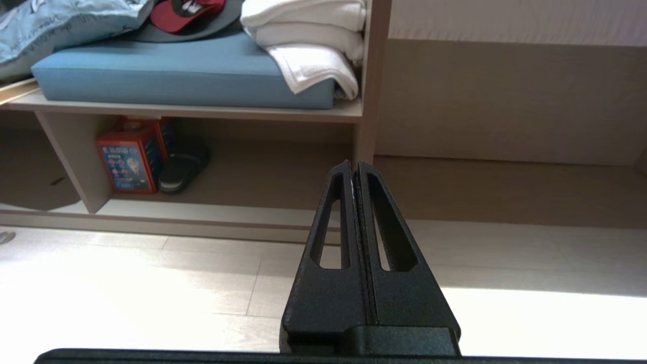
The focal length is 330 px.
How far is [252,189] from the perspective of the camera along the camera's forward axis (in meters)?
1.109

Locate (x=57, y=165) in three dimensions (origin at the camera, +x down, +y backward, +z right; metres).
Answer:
(-0.072, -1.199, -0.990)

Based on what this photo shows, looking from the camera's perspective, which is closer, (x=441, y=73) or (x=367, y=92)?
(x=367, y=92)

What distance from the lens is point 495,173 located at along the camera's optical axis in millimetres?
1318

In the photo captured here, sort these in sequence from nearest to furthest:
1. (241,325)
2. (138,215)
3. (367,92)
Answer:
(367,92) < (241,325) < (138,215)

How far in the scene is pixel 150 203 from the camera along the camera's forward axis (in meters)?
1.040

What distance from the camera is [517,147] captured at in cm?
135.0

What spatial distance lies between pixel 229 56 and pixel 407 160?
0.847 meters

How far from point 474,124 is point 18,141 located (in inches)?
72.50

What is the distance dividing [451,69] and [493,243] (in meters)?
0.624

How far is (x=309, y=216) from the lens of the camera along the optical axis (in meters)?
1.002

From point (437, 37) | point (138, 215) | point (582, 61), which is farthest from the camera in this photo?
point (582, 61)

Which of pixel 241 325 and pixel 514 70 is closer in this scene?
pixel 241 325

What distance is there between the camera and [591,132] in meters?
1.291

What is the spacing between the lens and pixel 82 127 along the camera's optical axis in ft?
3.043

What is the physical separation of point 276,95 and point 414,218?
0.626 metres

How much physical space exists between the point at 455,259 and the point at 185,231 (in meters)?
0.821

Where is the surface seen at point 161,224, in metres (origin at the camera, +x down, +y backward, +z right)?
(0.122, -1.004, -0.504)

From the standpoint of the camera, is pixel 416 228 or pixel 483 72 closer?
pixel 416 228

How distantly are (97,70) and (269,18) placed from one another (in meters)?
0.416

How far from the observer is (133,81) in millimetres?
767

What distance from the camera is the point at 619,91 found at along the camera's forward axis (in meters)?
1.193

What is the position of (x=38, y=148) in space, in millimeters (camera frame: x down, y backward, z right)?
(-141, -1290, -1142)
